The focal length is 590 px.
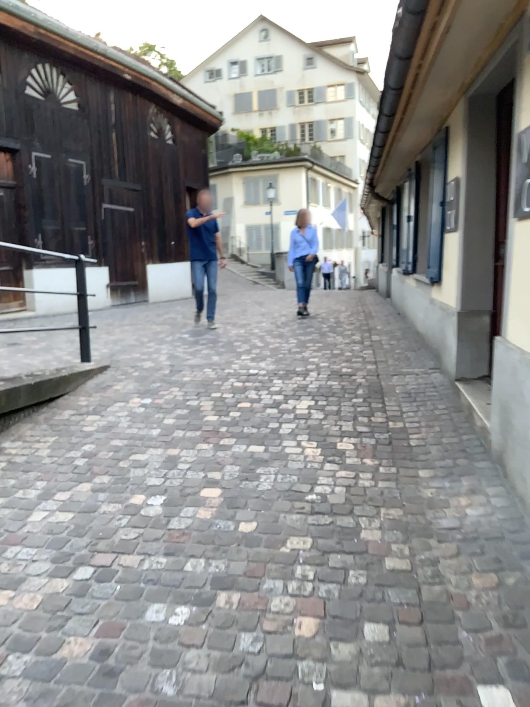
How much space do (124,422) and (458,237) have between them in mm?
2650

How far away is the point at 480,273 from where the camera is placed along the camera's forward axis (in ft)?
13.3

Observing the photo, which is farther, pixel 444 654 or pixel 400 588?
pixel 400 588

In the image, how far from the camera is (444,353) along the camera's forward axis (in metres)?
4.63

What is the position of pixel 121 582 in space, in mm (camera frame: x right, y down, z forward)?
(-535, 890, 2221)

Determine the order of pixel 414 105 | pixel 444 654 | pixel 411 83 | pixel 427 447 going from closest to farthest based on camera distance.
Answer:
pixel 444 654
pixel 427 447
pixel 411 83
pixel 414 105

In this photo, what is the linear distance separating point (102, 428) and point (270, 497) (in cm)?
154

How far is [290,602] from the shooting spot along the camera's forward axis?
2.08 meters

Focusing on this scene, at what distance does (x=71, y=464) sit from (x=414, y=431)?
6.63ft

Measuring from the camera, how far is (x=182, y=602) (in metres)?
2.10

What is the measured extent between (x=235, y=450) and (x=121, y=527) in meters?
0.97

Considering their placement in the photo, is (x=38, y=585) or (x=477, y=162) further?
(x=477, y=162)

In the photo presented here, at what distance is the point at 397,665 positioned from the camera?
69.8 inches

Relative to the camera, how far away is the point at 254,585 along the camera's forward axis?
7.15 ft

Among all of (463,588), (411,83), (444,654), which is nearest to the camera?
(444,654)

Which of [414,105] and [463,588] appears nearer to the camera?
[463,588]

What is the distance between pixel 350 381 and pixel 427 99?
7.24 ft

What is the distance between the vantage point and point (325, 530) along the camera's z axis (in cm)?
253

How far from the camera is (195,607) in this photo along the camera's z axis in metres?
2.06

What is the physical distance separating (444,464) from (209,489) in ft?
4.02

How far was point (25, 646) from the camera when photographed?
1.93 meters

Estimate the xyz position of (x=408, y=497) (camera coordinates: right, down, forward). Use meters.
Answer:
(0.68, 0.71, 2.78)

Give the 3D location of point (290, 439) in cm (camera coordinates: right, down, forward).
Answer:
(16, 57, 359)
